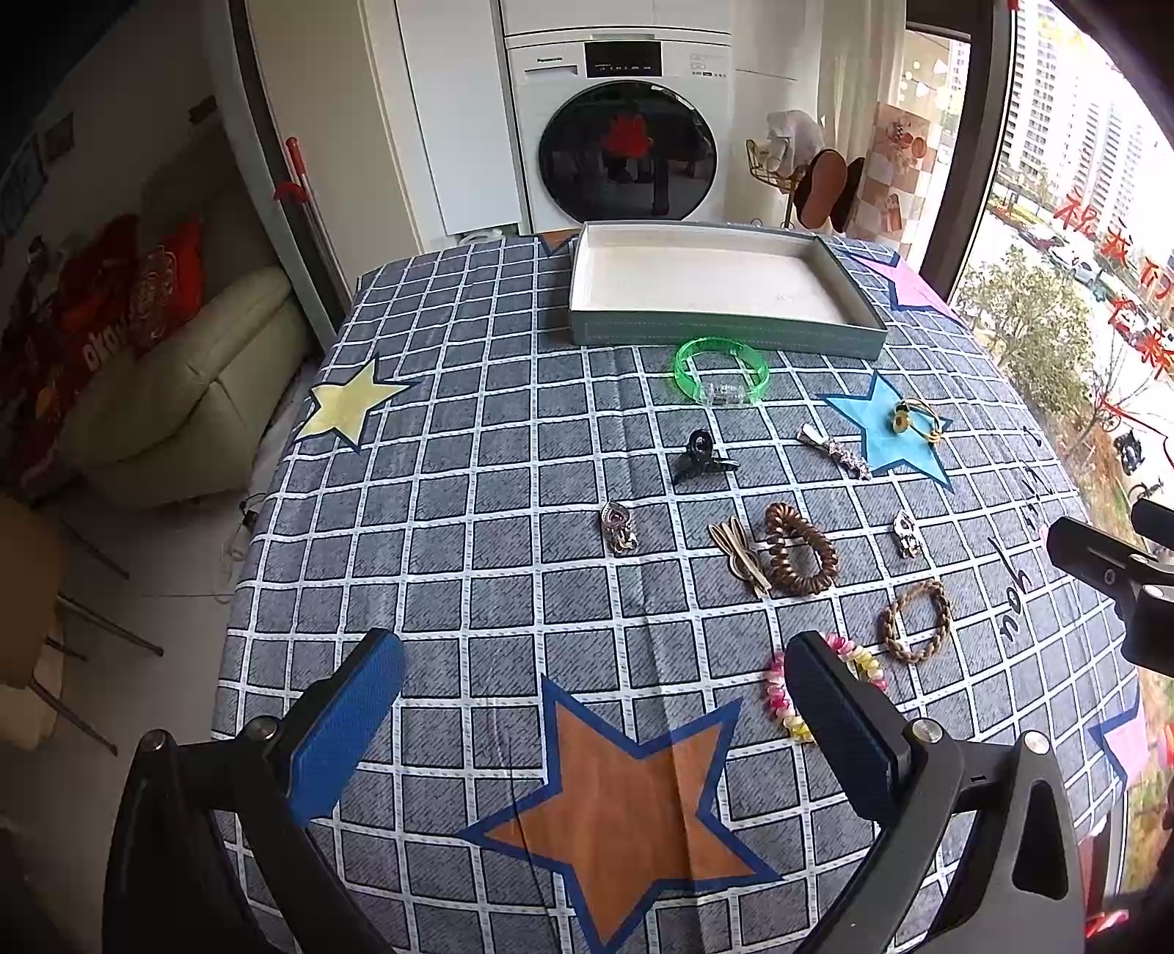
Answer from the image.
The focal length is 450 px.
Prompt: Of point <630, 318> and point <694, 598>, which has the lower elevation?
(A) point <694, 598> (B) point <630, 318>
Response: A

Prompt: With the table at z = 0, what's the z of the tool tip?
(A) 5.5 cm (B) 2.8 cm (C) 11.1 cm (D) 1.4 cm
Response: C

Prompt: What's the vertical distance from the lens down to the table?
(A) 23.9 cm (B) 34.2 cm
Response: A

